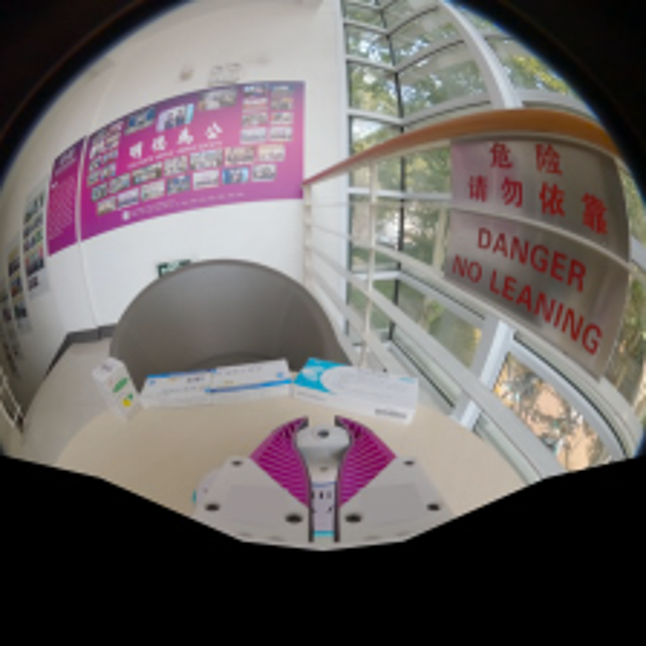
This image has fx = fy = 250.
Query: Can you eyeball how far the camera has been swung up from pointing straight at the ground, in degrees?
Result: 64 degrees
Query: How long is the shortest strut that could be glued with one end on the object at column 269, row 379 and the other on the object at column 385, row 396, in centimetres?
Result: 0.8 centimeters
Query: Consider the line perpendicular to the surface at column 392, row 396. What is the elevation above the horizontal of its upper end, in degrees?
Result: 86 degrees
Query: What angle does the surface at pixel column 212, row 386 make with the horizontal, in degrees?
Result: 2 degrees
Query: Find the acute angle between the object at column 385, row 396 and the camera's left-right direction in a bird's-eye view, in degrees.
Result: 20 degrees
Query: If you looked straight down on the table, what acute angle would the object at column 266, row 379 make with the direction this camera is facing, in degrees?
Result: 75 degrees
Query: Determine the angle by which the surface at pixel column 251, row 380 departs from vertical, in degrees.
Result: 89 degrees
